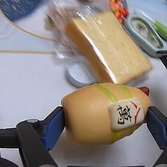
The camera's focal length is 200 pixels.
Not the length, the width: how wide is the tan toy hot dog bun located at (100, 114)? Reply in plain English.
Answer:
The breadth of the tan toy hot dog bun located at (100, 114) is about 5.9cm.
